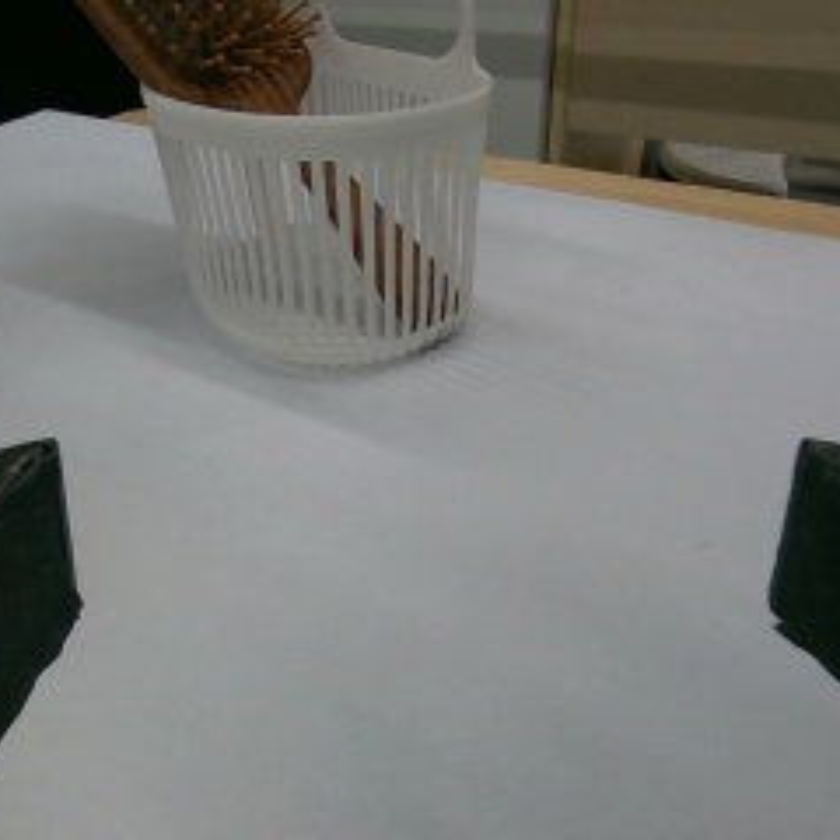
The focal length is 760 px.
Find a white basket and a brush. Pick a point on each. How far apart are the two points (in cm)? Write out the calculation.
White basket: at (330, 292), depth ≈ 27.5 cm
Brush: at (215, 54), depth ≈ 27.8 cm
Gap across the image ≈ 9.8 cm
Depth gap = 27.8 - 27.5 = 0.3 cm
Distance = sqrt(gap across the image^2 + depth gap^2) = sqrt(9.8^2 + 0.3^2) = 9.8 cm
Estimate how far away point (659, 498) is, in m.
0.23
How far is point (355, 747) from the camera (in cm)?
17.0
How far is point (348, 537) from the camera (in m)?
0.22
